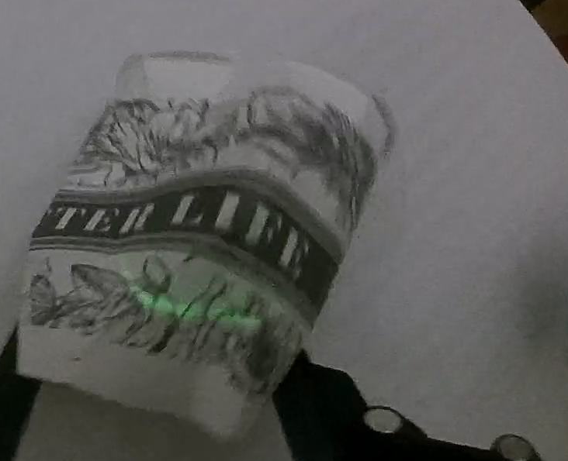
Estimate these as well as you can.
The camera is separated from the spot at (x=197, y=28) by 13 centimeters.
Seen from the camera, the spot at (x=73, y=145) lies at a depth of 12 centimeters.
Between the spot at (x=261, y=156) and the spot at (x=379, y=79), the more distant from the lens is the spot at (x=379, y=79).
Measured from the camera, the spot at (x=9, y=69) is 11 centimeters away.
